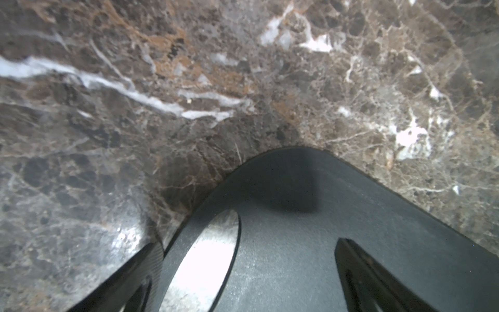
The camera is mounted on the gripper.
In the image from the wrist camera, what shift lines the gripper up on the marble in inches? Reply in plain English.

Approximately 1.9 inches left and 2.9 inches up.

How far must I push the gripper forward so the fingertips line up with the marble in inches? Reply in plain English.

1.1 inches.

